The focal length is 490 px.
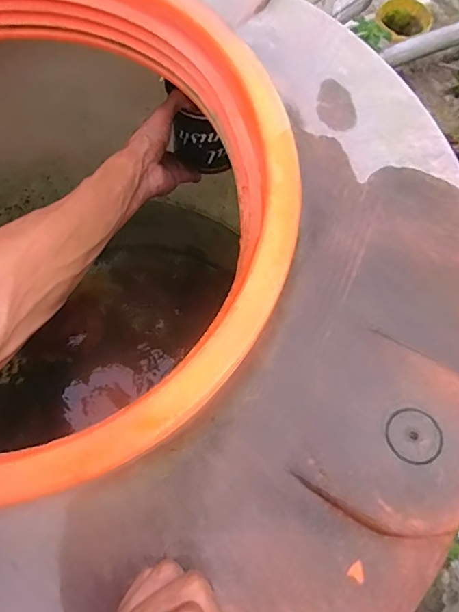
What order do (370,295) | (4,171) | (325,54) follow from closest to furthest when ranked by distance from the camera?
(370,295), (325,54), (4,171)

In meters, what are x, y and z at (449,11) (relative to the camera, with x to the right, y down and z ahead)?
(0.720, -0.976, 1.687)

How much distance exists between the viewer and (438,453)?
333 millimetres

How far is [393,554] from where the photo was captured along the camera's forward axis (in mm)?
340

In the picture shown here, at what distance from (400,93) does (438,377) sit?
0.28 meters

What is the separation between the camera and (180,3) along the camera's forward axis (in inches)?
14.00

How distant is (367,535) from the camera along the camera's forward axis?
336mm

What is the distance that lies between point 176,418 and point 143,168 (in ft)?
1.02

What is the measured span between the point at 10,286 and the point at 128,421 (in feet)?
0.47

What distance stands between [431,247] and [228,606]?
0.29 meters

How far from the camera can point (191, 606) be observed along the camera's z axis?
22.2 centimetres

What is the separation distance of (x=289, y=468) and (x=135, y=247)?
39.96 inches

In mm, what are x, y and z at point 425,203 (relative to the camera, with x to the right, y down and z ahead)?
(156, -83, 415)

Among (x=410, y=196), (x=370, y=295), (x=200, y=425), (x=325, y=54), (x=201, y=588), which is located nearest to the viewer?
(x=201, y=588)

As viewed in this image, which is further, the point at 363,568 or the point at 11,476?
the point at 363,568

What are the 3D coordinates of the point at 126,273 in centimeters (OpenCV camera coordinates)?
(-27.5, -8.6, 128.3)

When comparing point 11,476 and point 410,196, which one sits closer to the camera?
point 11,476

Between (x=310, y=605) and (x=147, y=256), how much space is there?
3.444 ft

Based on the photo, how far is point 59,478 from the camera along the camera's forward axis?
0.805 feet

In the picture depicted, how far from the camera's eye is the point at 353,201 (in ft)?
1.29

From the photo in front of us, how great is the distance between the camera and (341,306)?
14.23 inches

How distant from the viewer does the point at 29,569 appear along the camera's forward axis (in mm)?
286
